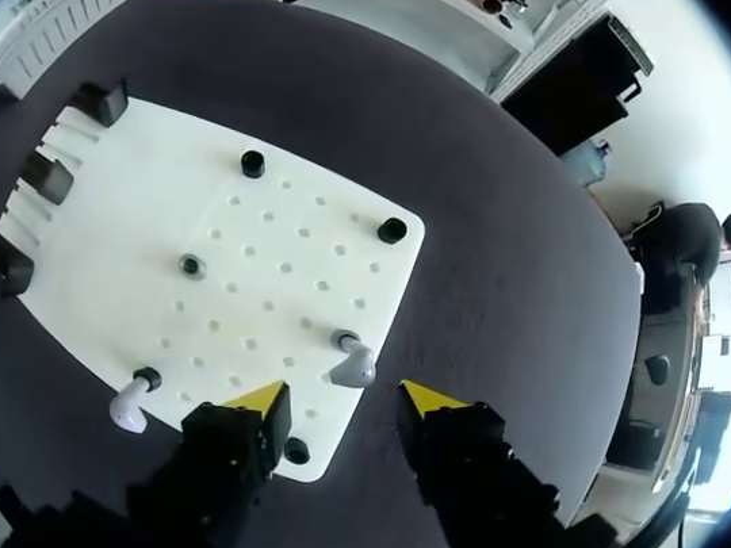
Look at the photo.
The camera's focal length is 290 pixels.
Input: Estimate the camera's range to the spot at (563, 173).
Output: 239 mm
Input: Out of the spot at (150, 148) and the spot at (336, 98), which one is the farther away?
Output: The spot at (336, 98)
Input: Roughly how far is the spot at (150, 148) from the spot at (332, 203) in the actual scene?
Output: 117 mm
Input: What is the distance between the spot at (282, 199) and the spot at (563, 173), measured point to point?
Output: 282 mm
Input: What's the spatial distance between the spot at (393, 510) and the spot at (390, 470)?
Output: 34 mm
